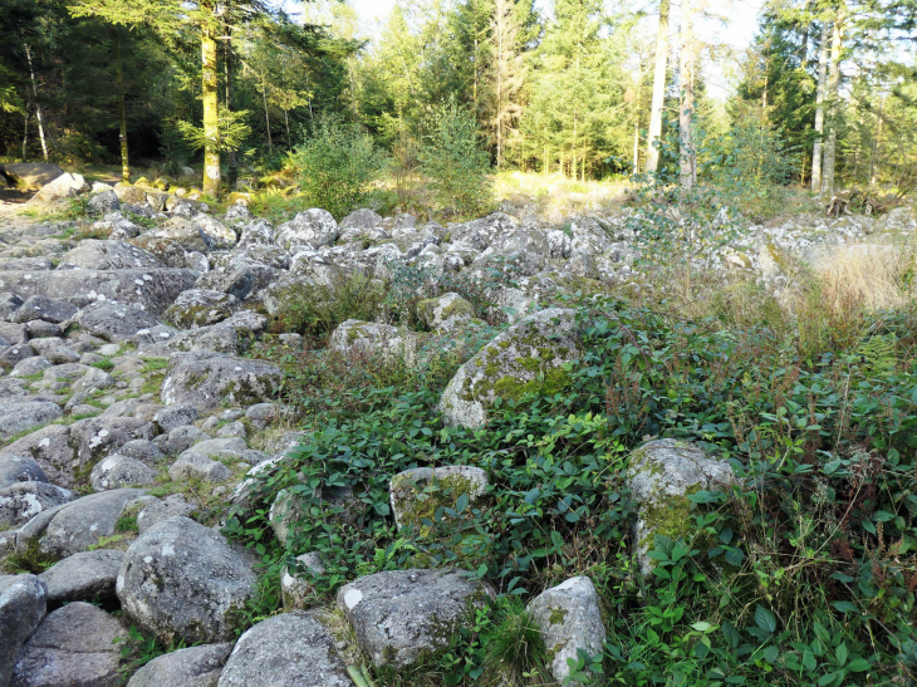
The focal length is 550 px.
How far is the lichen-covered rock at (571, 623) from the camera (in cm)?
203.3
